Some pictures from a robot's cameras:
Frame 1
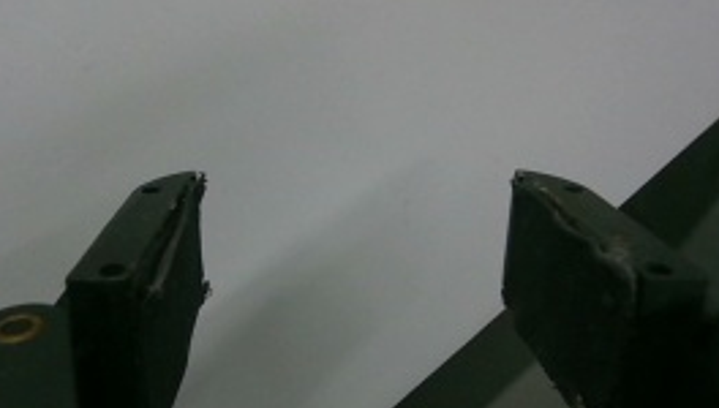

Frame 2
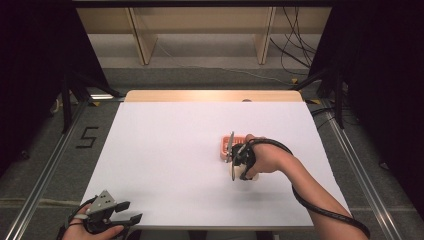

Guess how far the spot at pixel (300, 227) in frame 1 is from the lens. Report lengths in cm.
14.1 cm

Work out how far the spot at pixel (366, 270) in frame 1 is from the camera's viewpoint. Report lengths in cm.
14.1 cm

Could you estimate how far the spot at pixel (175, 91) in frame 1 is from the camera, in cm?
15.0 cm

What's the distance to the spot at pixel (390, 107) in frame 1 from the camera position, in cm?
16.2 cm

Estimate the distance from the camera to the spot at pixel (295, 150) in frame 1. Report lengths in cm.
15.0 cm

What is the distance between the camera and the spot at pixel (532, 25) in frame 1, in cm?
18.6 cm

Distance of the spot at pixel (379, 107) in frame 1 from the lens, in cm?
16.1 cm

